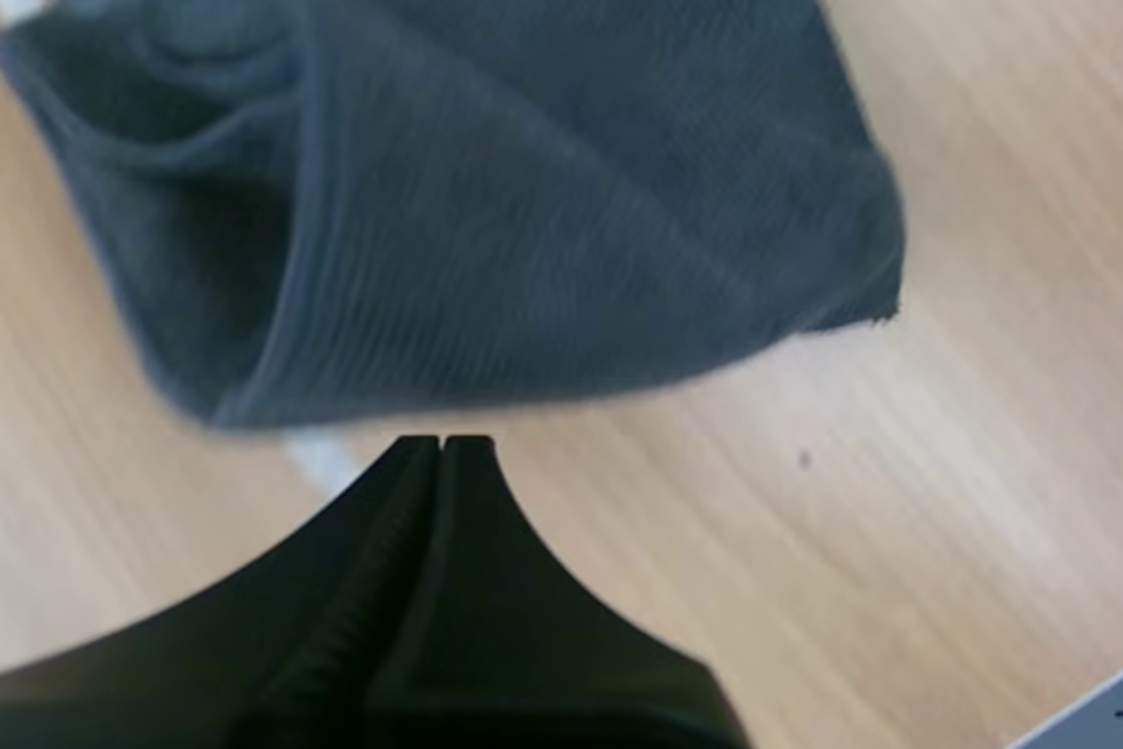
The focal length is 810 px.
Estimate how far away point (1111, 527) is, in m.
0.20
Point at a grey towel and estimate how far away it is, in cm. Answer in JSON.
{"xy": [434, 85], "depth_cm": 13.4}
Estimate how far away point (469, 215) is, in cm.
12.9
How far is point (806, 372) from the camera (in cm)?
21.0
